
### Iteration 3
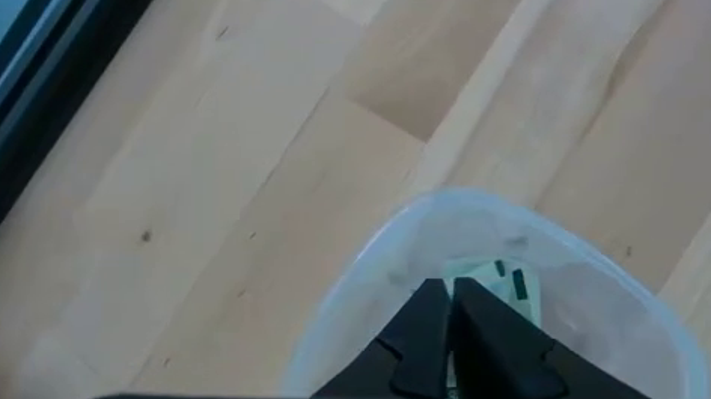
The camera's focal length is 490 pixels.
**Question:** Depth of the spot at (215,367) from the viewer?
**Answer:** 18.4 cm


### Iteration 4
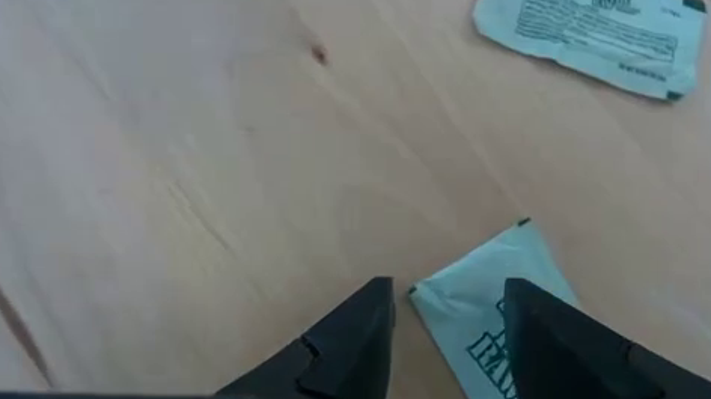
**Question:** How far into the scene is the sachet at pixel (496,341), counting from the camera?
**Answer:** 10.4 cm

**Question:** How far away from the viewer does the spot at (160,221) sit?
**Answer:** 10.6 cm


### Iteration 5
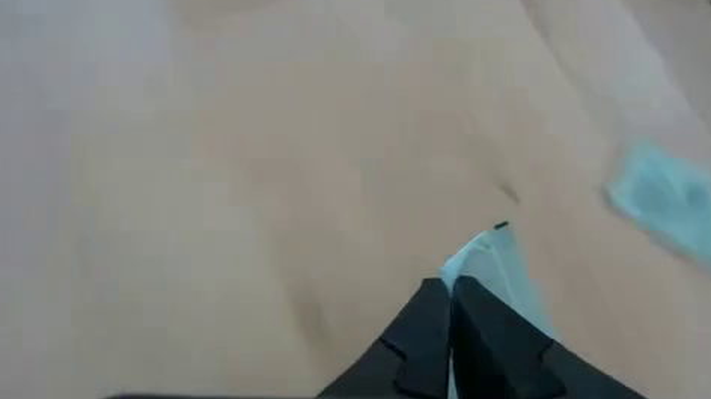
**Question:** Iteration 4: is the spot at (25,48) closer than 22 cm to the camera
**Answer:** Yes

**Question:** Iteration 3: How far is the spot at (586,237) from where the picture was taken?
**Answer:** 16.0 cm

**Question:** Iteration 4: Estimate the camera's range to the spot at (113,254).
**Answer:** 10.4 cm

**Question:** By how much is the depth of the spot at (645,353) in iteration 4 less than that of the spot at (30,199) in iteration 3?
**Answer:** 15.5 cm

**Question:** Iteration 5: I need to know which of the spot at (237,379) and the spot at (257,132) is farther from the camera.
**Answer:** The spot at (257,132)

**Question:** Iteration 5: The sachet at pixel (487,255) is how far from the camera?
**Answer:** 17.8 cm

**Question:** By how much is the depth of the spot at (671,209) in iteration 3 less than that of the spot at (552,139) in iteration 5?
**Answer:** 4.1 cm

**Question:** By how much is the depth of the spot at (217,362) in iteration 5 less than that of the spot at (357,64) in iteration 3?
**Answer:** 3.1 cm

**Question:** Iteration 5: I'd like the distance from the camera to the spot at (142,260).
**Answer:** 17.2 cm

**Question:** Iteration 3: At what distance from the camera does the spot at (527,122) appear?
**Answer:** 17.3 cm

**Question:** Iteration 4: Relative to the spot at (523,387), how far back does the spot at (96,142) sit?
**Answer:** 2.0 cm

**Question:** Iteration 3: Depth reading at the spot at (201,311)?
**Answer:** 19.0 cm

